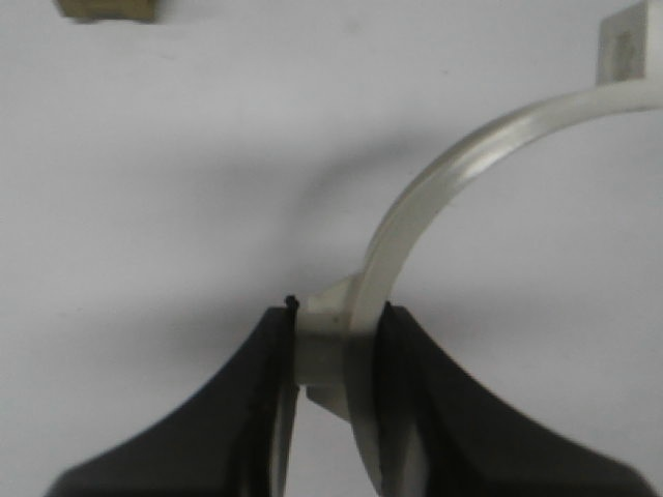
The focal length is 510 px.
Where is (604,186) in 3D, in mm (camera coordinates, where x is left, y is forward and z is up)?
(-133, 250, 19)

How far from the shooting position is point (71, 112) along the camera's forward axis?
206 millimetres

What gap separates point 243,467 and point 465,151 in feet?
0.261

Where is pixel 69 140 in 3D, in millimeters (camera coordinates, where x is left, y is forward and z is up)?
(106, 206, 34)

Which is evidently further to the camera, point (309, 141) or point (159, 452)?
point (309, 141)

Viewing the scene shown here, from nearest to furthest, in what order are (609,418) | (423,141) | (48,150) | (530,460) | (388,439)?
(530,460) < (388,439) < (48,150) < (423,141) < (609,418)

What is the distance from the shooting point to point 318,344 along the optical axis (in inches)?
4.82

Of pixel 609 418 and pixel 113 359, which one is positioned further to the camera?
pixel 609 418

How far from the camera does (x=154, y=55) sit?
211mm

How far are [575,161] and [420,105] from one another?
8.2 centimetres

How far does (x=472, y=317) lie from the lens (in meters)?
0.238

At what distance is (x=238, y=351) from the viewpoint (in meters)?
0.099

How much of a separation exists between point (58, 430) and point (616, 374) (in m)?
0.258

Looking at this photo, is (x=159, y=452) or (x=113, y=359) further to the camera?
(x=113, y=359)

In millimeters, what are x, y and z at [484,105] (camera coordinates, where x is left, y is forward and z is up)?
(-71, 238, 56)

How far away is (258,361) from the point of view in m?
0.094

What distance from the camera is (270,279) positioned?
0.733ft

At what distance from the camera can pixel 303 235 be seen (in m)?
0.225

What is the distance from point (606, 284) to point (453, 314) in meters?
0.082

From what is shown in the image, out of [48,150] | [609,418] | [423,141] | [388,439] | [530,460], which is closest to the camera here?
[530,460]

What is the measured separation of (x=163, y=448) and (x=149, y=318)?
0.160 metres

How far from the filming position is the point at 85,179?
0.682ft

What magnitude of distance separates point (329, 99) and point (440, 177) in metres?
0.123
